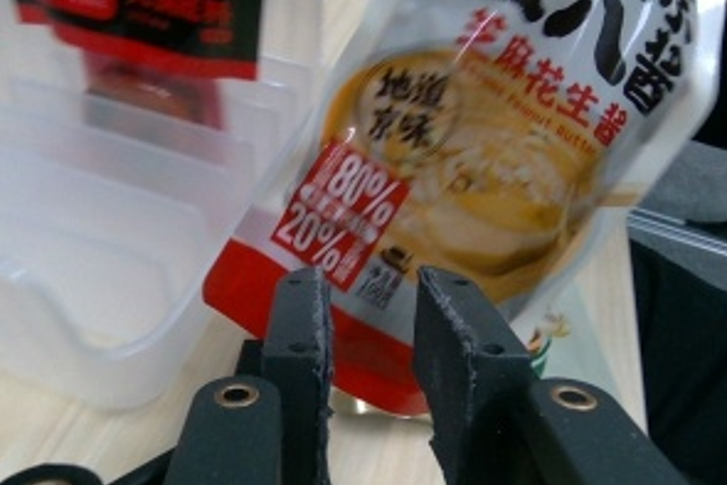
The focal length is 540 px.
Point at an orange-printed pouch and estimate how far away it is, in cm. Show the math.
Pixel: (523, 92)
Endpoints: (336, 73), (587, 219)
Size in pixels = √((587 - 336)² + (219 - 73)²) = 290 px
Actual size ≈ 7.7 cm
Depth = focal length × actual size / size in pixels = 540 × 7.7 / 290 = 14.3 cm
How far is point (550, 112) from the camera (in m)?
0.14
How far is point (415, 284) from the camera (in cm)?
13.9
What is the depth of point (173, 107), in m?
0.24
